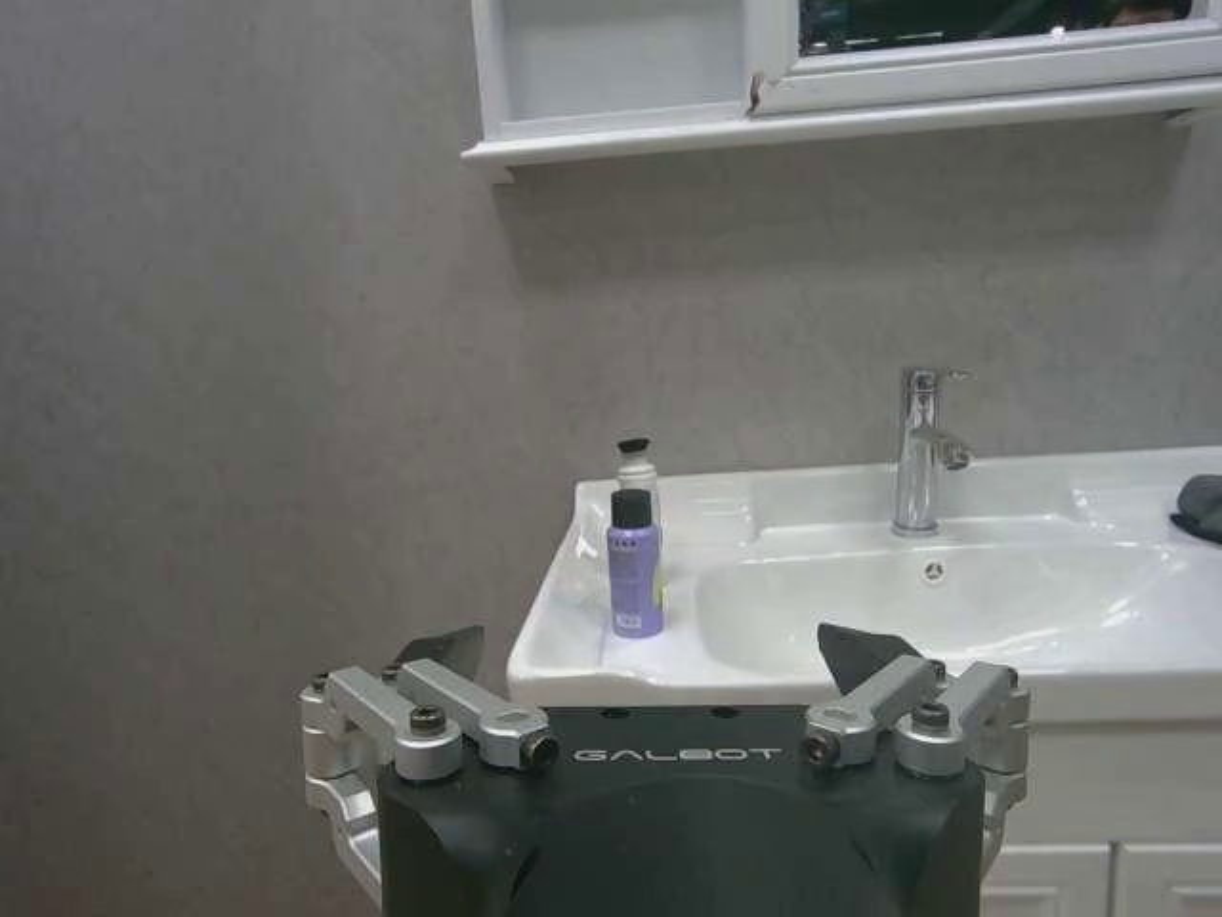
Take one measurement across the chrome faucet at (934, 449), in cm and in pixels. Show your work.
True size ≈ 18.4 cm
Edge pixels: (928, 533), (940, 369)
Size in pixels = √((940 − 928)² + (533 − 369)²) = 164 px
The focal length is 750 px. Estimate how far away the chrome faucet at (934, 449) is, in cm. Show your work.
Distance from the camera = focal length × true size / size in pixels = 750 × 18.4 / 164 = 84.1 cm
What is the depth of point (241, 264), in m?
0.907
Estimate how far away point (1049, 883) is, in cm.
50.1
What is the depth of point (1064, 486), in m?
0.868
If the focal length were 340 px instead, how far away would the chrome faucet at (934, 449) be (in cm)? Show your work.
Distance from the camera = focal length × true size / size in pixels = 340 × 18.4 / 164 = 38.1 cm
